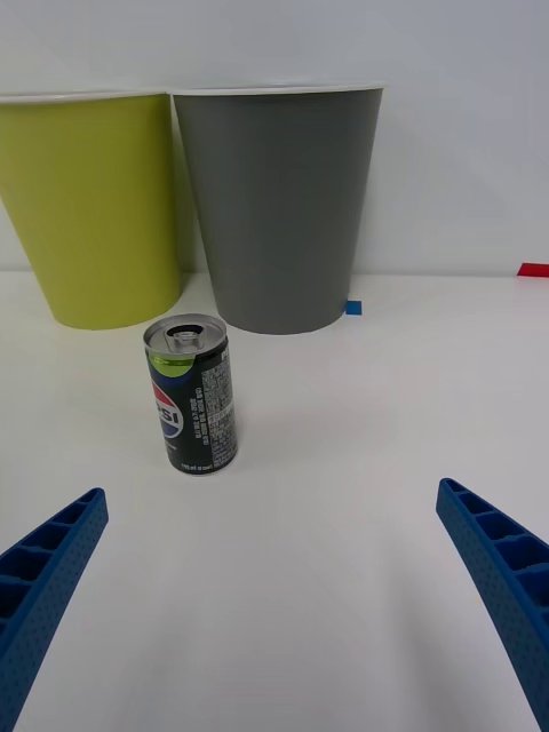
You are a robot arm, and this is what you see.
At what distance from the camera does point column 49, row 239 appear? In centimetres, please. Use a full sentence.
Relative to the camera, point column 49, row 239 sits at a depth of 44 cm.
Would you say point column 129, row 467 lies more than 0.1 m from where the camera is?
Yes
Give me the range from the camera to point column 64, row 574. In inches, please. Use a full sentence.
Point column 64, row 574 is at a depth of 4 in.
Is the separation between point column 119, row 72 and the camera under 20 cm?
No
